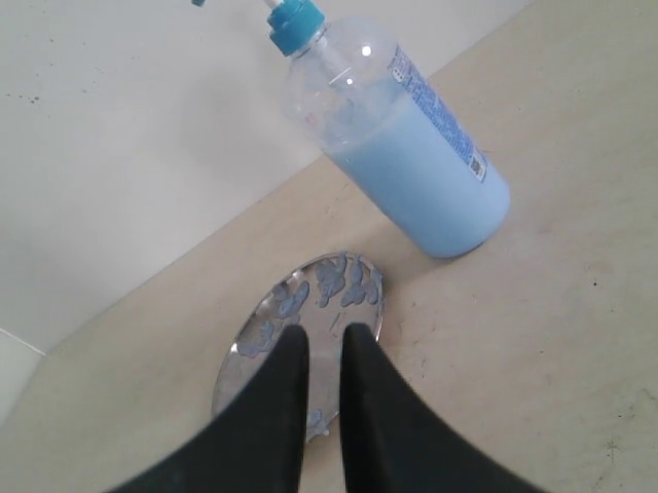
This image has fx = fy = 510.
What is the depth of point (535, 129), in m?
0.432
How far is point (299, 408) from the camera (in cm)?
10.0
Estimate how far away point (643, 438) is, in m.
0.232
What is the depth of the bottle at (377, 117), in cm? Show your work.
Real size ≈ 8.2 cm
Endpoints: (332, 159), (423, 76)
Size in the image = sqrt((423 - 332)^2 + (159 - 76)^2) = 123 px
Distance from the camera = focal length * real size / size in the image = 510 * 8.2 / 123 = 34.0 cm
